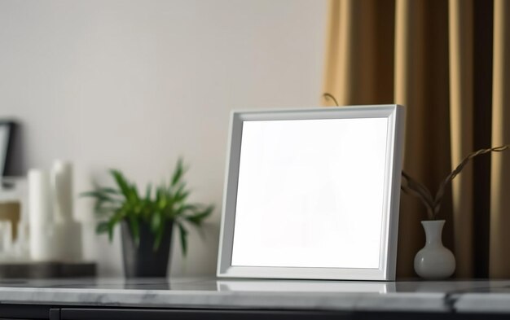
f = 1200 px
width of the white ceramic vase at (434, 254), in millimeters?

Approx. 57mm.

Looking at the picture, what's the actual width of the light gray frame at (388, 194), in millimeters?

Approx. 284mm.

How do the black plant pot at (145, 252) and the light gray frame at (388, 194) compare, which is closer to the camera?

The light gray frame.

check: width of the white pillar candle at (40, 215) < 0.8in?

No.

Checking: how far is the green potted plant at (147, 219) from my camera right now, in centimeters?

Approx. 208.9cm.

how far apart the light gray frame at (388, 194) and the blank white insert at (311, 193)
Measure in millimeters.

Approx. 128mm.

